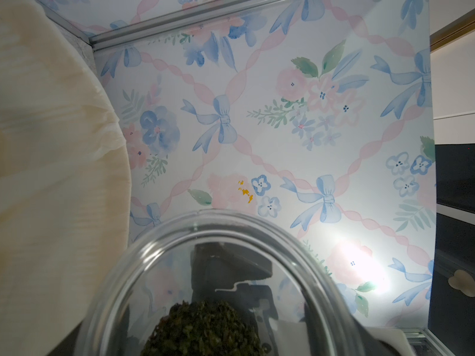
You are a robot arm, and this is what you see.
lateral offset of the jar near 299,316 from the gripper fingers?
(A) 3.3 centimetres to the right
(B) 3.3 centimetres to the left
A
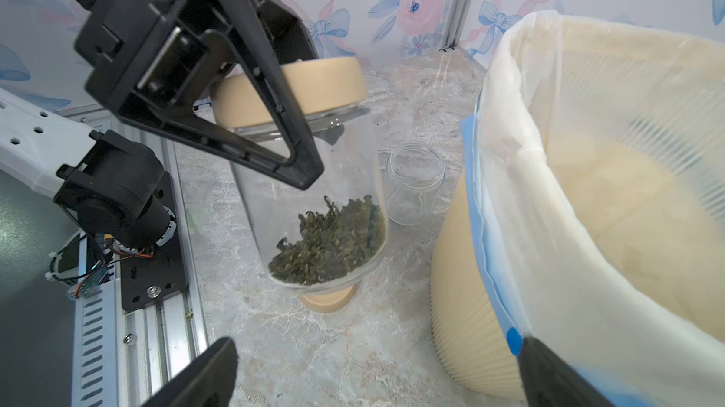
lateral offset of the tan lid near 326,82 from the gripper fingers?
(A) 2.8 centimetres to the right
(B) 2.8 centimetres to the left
B
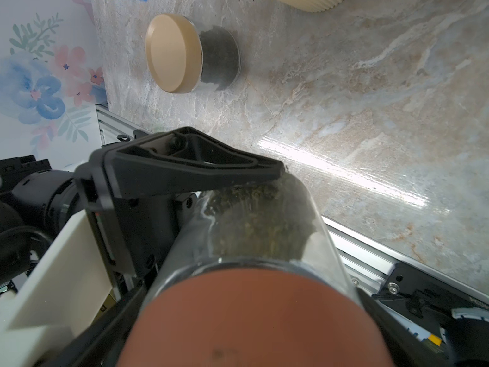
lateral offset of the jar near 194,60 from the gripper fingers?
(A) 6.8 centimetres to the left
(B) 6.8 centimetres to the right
A
